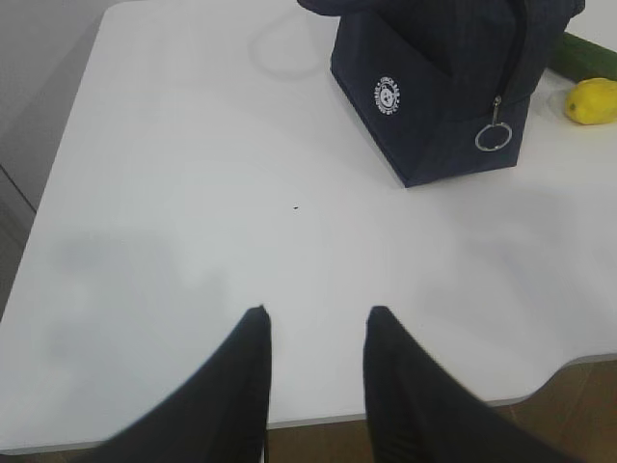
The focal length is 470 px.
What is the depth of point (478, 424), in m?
0.070
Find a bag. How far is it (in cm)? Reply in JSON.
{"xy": [438, 76], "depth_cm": 37.7}
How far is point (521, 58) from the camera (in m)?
0.362
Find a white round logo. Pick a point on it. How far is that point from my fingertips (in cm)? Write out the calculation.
Where the fingertips would meet: pixel (319, 355), depth ≈ 12.0 cm
White round logo: pixel (387, 91), depth ≈ 44.7 cm
Ahead = object depth - fingertip depth = 44.7 - 12.0 = 32.7 cm
Right of the fingertips ≈ 7.1 cm
Down from the fingertips ≈ -15.3 cm
Distance = √(ahead² + right² + down²) = √(32.7² + 7.1² + (-15.3)²) = 36.8 cm
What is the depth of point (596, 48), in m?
0.524
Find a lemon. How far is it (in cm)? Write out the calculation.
Location: (592, 100)
Edges: (590, 79), (590, 123)
Size in the image = 123 - 79 = 44 px
True size ≈ 4.5 cm
Distance from the camera = focal length · true size / size in the image = 470 · 4.5 / 44 = 48.1 cm
